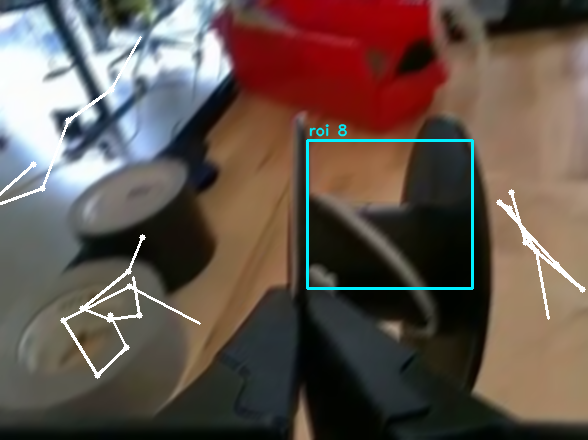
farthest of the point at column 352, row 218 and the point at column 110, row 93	The point at column 110, row 93
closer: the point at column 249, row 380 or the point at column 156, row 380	The point at column 249, row 380
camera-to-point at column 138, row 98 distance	3.25m
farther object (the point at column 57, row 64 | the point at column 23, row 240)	The point at column 57, row 64
